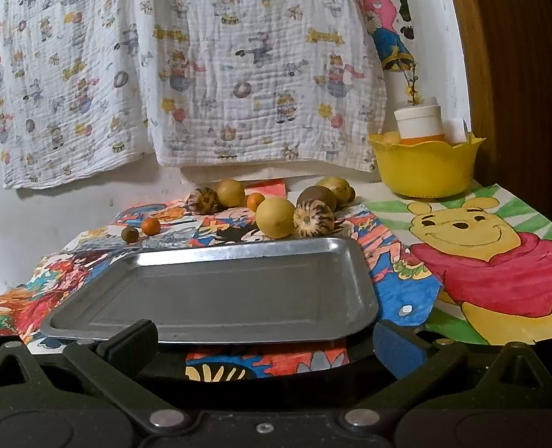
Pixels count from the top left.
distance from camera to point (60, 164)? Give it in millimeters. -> approximately 692 mm
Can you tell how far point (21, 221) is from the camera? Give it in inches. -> approximately 30.2 in
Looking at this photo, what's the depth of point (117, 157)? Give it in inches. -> approximately 25.7 in
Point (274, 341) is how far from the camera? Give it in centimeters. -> approximately 21.4 cm
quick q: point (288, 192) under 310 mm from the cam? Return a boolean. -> false
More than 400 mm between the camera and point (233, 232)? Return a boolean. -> true
